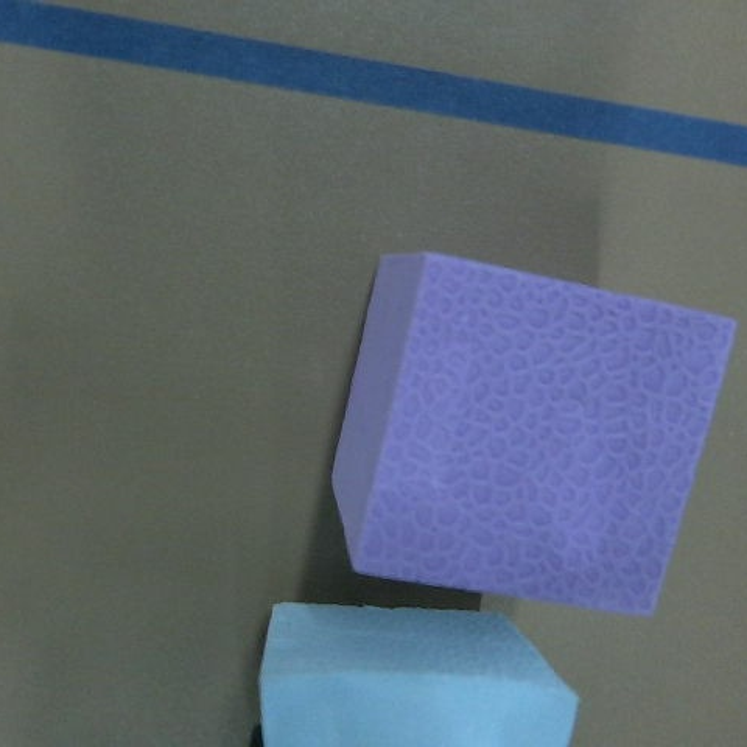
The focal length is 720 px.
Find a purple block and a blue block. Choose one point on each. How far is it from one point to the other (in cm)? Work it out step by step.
Purple block: at (531, 411), depth ≈ 13.1 cm
Blue block: at (350, 676), depth ≈ 13.9 cm
Gap in the image plane ≈ 6.1 cm
Depth gap = 13.9 - 13.1 = 0.8 cm
Distance = sqrt(gap in the image plane^2 + depth gap^2) = sqrt(6.1^2 + 0.8^2) = 6.2 cm
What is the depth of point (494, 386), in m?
0.129
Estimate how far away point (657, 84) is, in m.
0.182
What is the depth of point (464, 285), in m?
0.126
